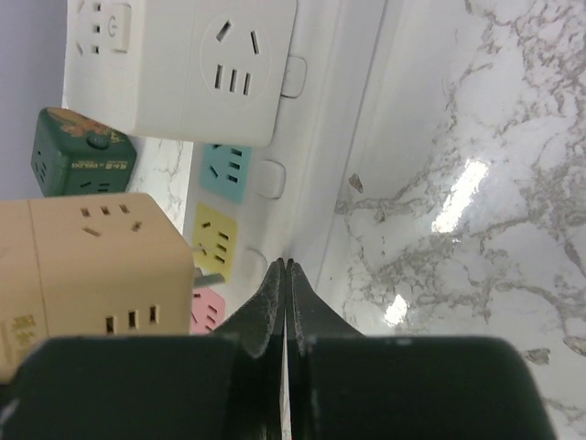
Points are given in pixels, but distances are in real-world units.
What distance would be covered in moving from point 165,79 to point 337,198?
90 mm

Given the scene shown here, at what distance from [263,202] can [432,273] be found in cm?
7.6

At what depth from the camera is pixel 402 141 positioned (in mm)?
144

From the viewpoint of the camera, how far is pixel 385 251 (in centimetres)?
15.4

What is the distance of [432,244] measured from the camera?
0.461 feet

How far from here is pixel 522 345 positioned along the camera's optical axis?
0.405ft

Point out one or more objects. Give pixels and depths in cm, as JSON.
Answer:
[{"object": "plug", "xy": [92, 275], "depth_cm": 9.9}, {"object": "socket", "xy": [316, 137], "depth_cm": 13.8}]

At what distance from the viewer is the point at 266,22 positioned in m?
0.13

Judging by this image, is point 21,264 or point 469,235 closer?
point 21,264

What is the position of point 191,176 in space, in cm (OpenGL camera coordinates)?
(-5.2, 2.3, -18.9)

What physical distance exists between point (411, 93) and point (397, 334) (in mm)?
100

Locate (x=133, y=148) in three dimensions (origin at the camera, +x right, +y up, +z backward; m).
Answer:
(-0.127, 0.058, -0.286)

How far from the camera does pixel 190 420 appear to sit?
0.03m

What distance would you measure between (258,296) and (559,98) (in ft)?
0.36

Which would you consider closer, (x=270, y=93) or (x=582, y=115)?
(x=582, y=115)

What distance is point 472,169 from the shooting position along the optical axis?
12.9 cm

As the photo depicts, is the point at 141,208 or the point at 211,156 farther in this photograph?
the point at 211,156

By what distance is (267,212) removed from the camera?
15.6cm
